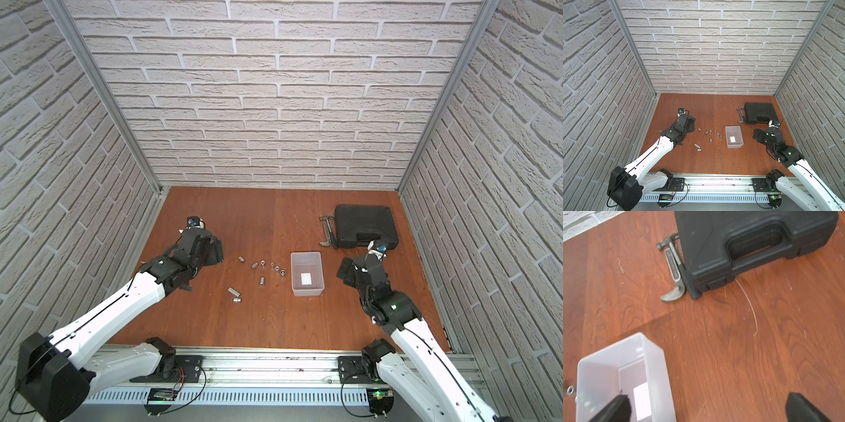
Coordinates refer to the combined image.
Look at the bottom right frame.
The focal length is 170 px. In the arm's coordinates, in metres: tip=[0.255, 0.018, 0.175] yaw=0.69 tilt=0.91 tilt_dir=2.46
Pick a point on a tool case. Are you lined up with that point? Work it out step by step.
Tool case: pixel (754, 215)
Spot straight below the gripper: (739, 396)
Gap right in the image ≈ 0.044 m
Gap up in the image ≈ 0.244 m
Image right, in the arm's axes = (cos(yaw), sin(yaw)) = (cos(0.69), sin(0.69)) = (0.771, 0.637)
Image up, in the arm's axes = (-sin(yaw), cos(yaw)) = (-0.637, 0.771)
Move = gap right × image right + gap up × image up = 0.044 × (0.771, 0.637) + 0.244 × (-0.637, 0.771) = (-0.122, 0.216) m
Target = tip + move = (0.255, 0.018) + (-0.122, 0.216) = (0.133, 0.234) m
Length of the move = √((-0.122)² + 0.216²) = 0.248 m
Lined up (within 0.02 m)? 0.248 ≥ 0.02, so no
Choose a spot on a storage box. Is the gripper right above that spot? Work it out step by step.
Storage box: pixel (620, 344)
Spot straight below the gripper: (739, 396)
Gap right in the image ≈ -0.158 m
Gap up in the image ≈ 0.062 m
Image right, in the arm's axes = (cos(yaw), sin(yaw)) = (cos(0.69), sin(0.69)) = (0.771, 0.637)
Image up, in the arm's axes = (-sin(yaw), cos(yaw)) = (-0.637, 0.771)
Move = gap right × image right + gap up × image up = -0.158 × (0.771, 0.637) + 0.062 × (-0.637, 0.771) = (-0.161, -0.053) m
Target = tip + move = (0.255, 0.018) + (-0.161, -0.053) = (0.094, -0.035) m
Length of the move = √((-0.161)² + (-0.053)²) = 0.169 m
Lined up (within 0.02 m)? 0.169 ≥ 0.02, so no
